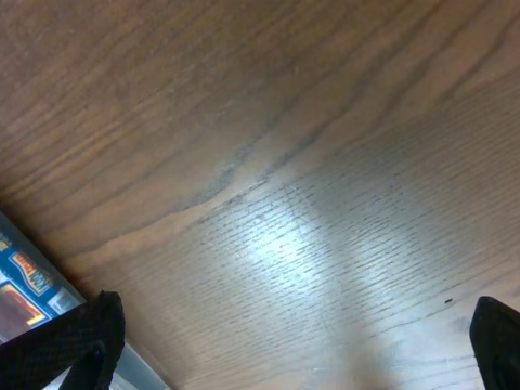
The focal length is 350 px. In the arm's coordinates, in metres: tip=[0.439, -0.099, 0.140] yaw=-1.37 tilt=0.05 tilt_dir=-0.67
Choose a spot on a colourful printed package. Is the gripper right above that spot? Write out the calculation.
Colourful printed package: at (12, 291)
Going straight down, the gripper lands at: (290, 158)
Offset right in the image ≈ -0.195 m
Offset up in the image ≈ -0.090 m
Image right, in the arm's axes = (cos(yaw), sin(yaw)) = (cos(-1.37), sin(-1.37)) = (0.199, -0.980)
Image up, in the arm's axes = (-sin(yaw), cos(yaw)) = (0.980, 0.199)
Move = offset right · image right + offset up · image up = -0.195 · (0.199, -0.980) + (-0.090) · (0.980, 0.199) = (-0.127, 0.173) m
Goal = tip + move = (0.439, -0.099) + (-0.127, 0.173) = (0.312, 0.074) m
Distance to move = √((-0.127)² + 0.173²) = 0.215 m
Lined up (within 0.02 m)? 0.215 ≥ 0.02, so no
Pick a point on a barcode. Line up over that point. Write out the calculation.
Barcode: at (63, 302)
Going straight down, the gripper lands at: (290, 158)
Offset right in the image ≈ -0.169 m
Offset up in the image ≈ -0.107 m
Image right, in the arm's axes = (cos(yaw), sin(yaw)) = (cos(-1.37), sin(-1.37)) = (0.199, -0.980)
Image up, in the arm's axes = (-sin(yaw), cos(yaw)) = (0.980, 0.199)
Move = offset right · image right + offset up · image up = -0.169 · (0.199, -0.980) + (-0.107) · (0.980, 0.199) = (-0.138, 0.144) m
Goal = tip + move = (0.439, -0.099) + (-0.138, 0.144) = (0.301, 0.045) m
Distance to move = √((-0.138)² + 0.144²) = 0.199 m
Lined up before moving (within 0.02 m)? 0.199 ≥ 0.02, so no
